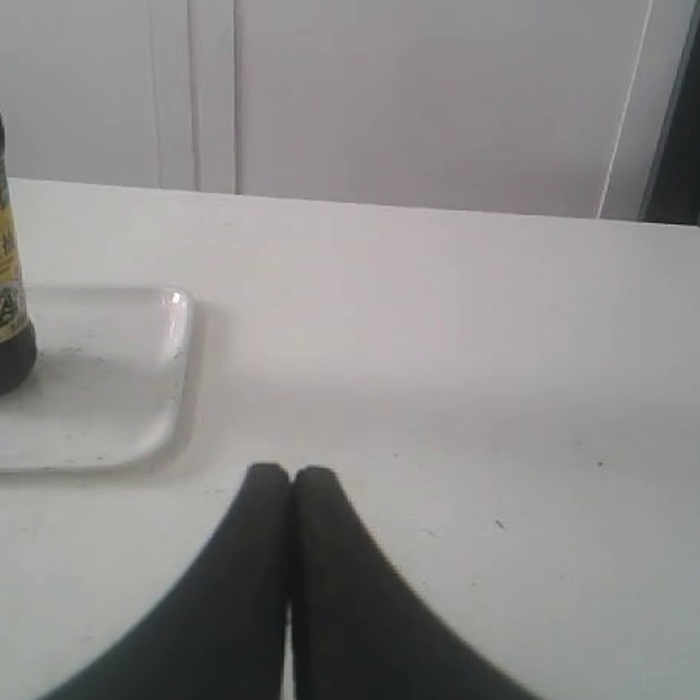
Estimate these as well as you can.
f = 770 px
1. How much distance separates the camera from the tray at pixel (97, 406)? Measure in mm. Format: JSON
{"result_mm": 442}
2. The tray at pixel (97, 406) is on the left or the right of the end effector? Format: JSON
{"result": "left"}
